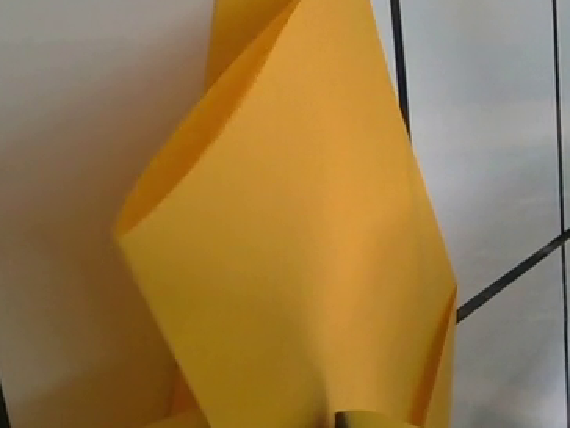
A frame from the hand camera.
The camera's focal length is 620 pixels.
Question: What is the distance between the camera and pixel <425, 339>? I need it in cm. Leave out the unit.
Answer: 14.6

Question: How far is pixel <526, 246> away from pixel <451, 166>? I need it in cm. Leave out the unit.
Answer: 5.7

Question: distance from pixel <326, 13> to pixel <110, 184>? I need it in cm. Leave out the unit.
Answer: 5.1

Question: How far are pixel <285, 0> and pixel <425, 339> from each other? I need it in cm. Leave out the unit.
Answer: 8.3

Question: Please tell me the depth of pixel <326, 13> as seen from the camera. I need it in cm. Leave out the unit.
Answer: 11.0

